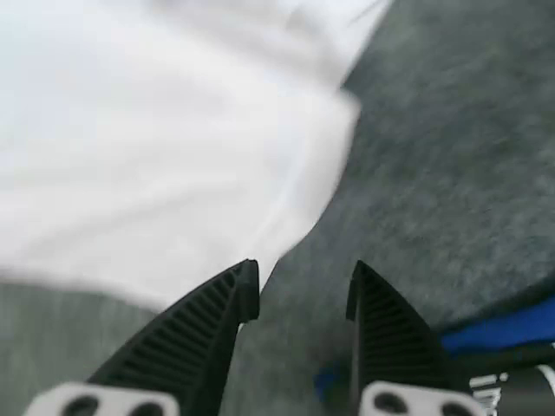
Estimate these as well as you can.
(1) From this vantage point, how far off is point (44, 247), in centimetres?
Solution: 18.9cm.
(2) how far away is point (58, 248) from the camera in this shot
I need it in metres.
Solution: 0.189m.
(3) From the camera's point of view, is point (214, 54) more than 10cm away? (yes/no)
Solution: Yes.
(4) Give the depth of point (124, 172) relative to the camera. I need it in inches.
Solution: 7.0in.
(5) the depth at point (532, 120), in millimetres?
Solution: 177mm.
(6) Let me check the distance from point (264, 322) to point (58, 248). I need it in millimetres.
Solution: 109mm.
